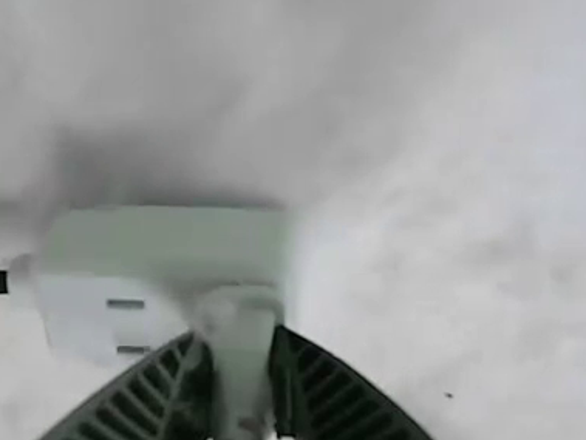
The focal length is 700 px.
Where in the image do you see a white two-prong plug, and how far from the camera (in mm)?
(237,392), 112 mm

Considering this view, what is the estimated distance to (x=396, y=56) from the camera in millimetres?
111

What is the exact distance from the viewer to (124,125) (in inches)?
4.87

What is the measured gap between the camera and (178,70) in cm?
11.7

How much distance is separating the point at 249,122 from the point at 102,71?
27 mm

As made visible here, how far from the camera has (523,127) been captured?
4.48 inches

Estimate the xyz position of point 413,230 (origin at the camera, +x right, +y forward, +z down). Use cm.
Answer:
(2.1, 12.7, 0.2)

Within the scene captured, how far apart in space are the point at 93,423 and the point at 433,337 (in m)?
0.07

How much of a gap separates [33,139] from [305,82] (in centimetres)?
5.2

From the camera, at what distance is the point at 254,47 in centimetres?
11.3

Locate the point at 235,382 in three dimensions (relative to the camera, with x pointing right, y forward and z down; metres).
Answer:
(-0.009, 0.113, 0.026)

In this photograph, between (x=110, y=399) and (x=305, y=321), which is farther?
(x=305, y=321)

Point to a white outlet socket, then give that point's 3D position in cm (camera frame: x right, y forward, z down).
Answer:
(160, 261), at (-2.5, 13.0, 0.8)

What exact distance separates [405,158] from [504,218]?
2.0 centimetres

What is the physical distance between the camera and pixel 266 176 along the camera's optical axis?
0.413ft

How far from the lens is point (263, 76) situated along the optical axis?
11.6cm

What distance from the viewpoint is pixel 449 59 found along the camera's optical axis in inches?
4.33
